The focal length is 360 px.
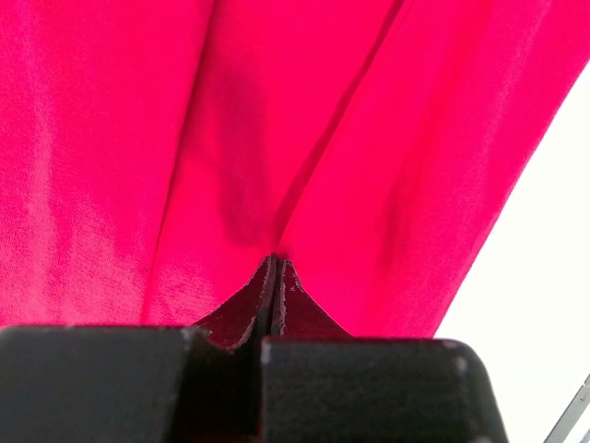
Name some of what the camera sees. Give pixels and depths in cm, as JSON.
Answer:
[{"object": "cloth", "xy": [277, 138], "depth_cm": 14.0}]

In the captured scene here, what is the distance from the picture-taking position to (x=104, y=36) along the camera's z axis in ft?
0.387

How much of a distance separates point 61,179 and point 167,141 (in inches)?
1.71

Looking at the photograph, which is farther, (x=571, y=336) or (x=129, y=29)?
(x=571, y=336)

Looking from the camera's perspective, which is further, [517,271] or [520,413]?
[520,413]

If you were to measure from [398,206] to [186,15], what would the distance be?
4.10 inches

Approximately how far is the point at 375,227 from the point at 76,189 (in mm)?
119

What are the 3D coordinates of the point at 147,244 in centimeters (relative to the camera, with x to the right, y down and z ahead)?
(-6.0, 0.8, 14.7)

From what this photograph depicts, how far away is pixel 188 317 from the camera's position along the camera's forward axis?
0.165 m

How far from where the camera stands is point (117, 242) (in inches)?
5.72

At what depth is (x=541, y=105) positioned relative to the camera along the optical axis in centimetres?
14.1

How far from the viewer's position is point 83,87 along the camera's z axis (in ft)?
0.405

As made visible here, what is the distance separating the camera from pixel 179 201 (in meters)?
0.145

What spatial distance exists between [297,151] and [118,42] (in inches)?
2.82

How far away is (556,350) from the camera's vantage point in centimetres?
20.7

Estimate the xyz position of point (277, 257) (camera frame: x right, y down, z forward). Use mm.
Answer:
(-7, 14, 145)

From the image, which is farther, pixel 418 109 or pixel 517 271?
pixel 517 271

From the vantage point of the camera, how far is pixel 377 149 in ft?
0.458
